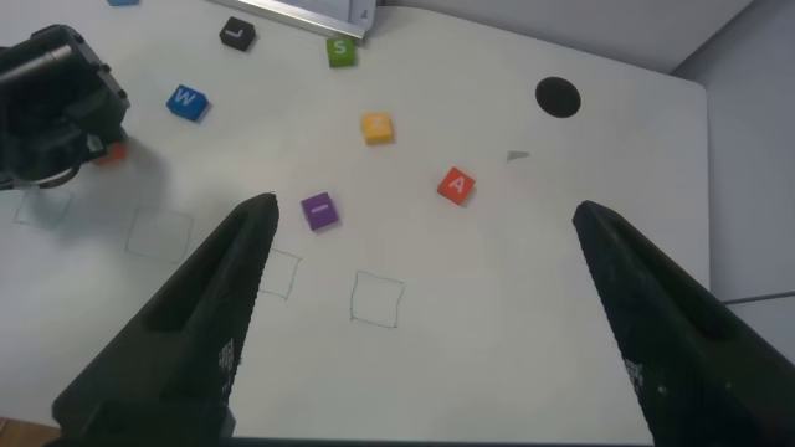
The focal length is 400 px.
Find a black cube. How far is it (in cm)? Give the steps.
Pixel: (239, 35)
Endpoints: (224, 27), (252, 41)
Size in the image = sqrt((252 - 224)^2 + (41 - 27)^2) = 31 px
True size ≈ 3.5 cm
Depth = focal length * true size / size in the image = 400 * 3.5 / 31 = 45.2 cm
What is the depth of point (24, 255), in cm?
38.5
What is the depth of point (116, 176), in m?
0.42
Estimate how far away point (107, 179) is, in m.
0.41
